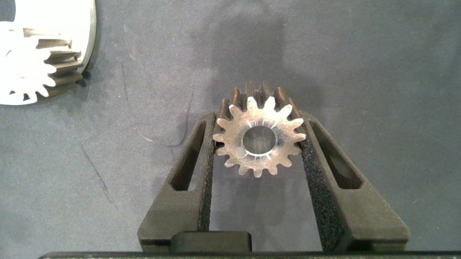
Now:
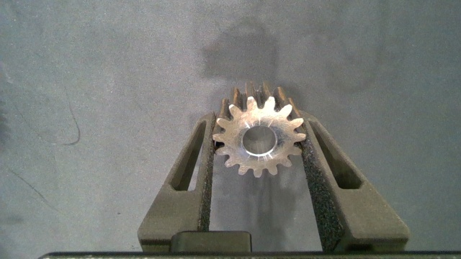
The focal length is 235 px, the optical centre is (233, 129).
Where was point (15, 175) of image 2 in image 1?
[85, 157]
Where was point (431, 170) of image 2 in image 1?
out of view
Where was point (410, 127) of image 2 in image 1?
out of view
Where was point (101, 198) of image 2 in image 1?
hidden
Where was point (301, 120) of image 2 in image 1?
on the gripper
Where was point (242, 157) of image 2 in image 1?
moved
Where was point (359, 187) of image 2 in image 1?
on the gripper
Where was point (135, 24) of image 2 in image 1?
[311, 48]
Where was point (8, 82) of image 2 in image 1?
[129, 57]
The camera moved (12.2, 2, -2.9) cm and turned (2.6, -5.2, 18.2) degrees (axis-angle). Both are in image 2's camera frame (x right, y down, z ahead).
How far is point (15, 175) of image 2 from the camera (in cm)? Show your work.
In image 1: (85, 157)
Lens distortion: small
Without the rotation = (85, 157) rotated by (-2.6, 5.2, -18.2) degrees = (128, 206)
Shift in x = 128 - 15 = 113 px
Pixels from centre = 128 - 233 = -105 px
Depth = (focal length · move right - pixels from centre · move ahead) / shift = (235 · 12.2 - (-105) · (-2.9)) / 113 = (2867 - 304.5) / 113 = 2562.5 / 113 = 22.7 cm
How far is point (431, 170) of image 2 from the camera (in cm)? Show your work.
In image 1: out of view, so can't triangulate
Estimated depth ≈ 21.9 cm
